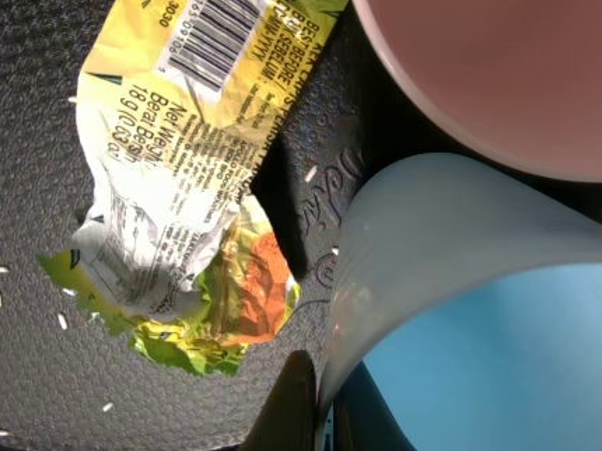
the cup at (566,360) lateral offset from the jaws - Right 5.9 cm.
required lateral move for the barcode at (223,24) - Left.
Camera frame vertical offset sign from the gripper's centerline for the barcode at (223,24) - Up.
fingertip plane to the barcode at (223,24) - 5.5 cm.
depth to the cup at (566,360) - 10.9 cm.
